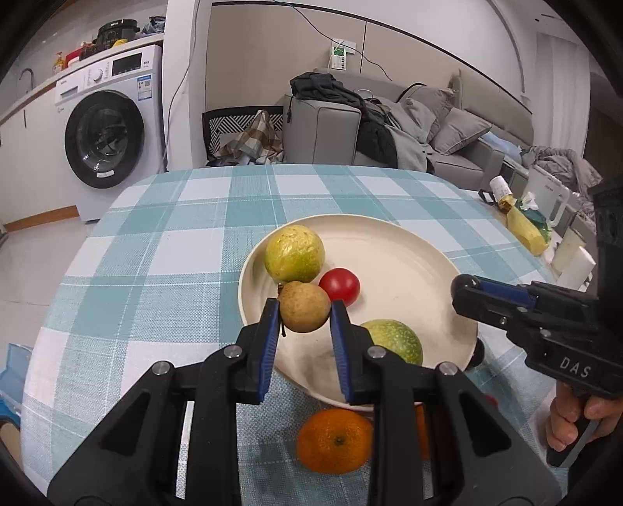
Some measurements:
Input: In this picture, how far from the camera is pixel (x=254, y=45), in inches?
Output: About 42.8 in from the camera.
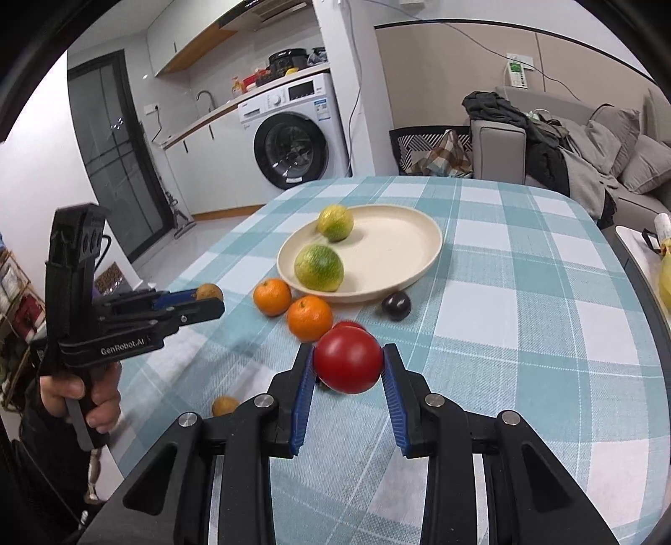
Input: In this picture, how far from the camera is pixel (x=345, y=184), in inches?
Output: About 22.0 in from the camera.
